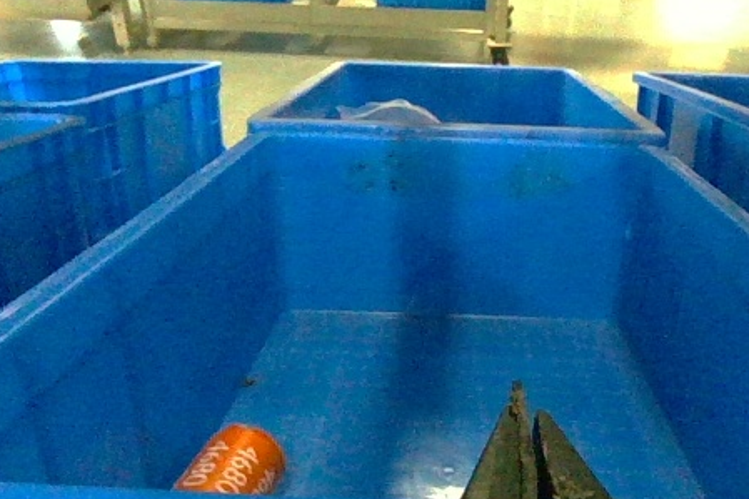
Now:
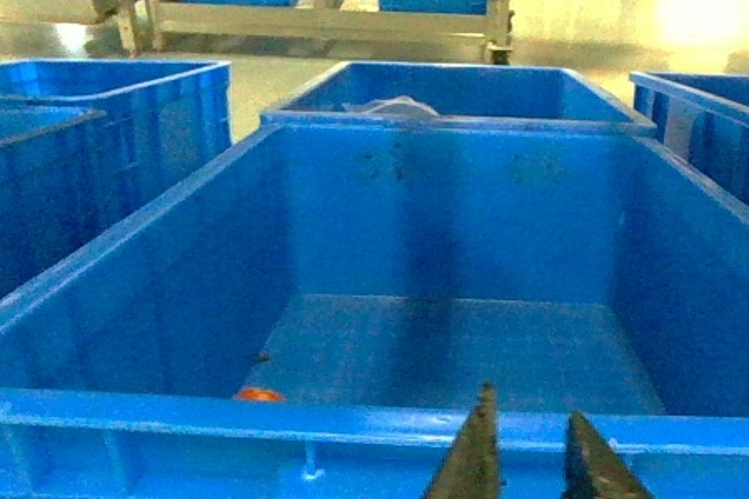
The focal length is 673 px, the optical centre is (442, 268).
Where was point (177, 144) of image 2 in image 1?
[165, 149]
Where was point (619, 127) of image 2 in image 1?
[625, 135]
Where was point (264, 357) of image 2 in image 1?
[250, 382]
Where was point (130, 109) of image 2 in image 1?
[115, 114]
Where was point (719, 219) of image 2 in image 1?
[737, 242]
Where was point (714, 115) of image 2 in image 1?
[723, 121]
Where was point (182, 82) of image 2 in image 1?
[171, 84]
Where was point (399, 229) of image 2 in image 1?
[394, 242]
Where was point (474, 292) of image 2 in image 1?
[473, 308]
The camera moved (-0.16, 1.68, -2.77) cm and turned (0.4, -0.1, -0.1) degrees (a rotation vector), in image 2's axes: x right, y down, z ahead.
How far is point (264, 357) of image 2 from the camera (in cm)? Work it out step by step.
Match in image 1: (250, 382)
Lens distortion: small
Without the rotation = (250, 382) rotated by (-0.4, 0.1, 0.1) degrees = (251, 386)
Disparity in y = 386 - 357 = 29 px
Pixels from centre = 386 - 268 = 118 px
Depth = (focal length * move down - pixels from centre * move ahead) / disparity = (673 * 1.68 - 118 * (-2.77)) / 29 = (1130.64 - (-326.86)) / 29 = 1457.5 / 29 = 50.3 cm
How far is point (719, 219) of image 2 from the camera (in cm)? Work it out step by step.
Match in image 1: (737, 242)
Lens distortion: small
Without the rotation = (737, 242) rotated by (-0.4, 0.1, 0.1) degrees = (738, 247)
Disparity in y = 247 - 219 = 28 px
Pixels from centre = 247 - 268 = -21 px
Depth = (focal length * move down - pixels from centre * move ahead) / disparity = (673 * 1.68 - (-21) * (-2.77)) / 28 = (1130.64 - 58.17) / 28 = 1072.47 / 28 = 38.3 cm
